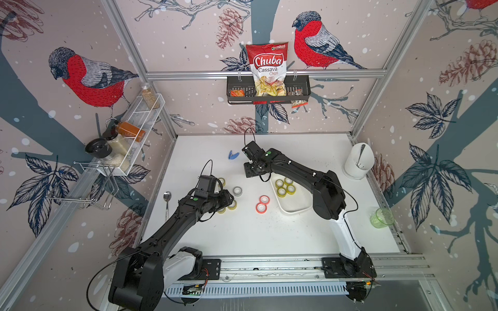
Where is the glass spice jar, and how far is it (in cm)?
(150, 98), 86.5 cm
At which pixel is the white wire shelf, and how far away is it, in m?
(134, 131), 0.733 m
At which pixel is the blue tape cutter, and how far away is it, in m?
(231, 156), 1.096 m
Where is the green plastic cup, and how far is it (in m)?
(382, 218), 0.867 m
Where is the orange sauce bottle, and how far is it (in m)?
(125, 129), 0.722 m
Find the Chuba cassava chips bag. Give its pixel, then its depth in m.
(268, 61), 0.818 m
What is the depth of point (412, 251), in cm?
82.4
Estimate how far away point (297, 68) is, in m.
0.951
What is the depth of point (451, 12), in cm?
64.5
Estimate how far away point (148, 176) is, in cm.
100.2
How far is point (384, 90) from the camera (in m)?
0.988
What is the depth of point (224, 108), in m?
1.138
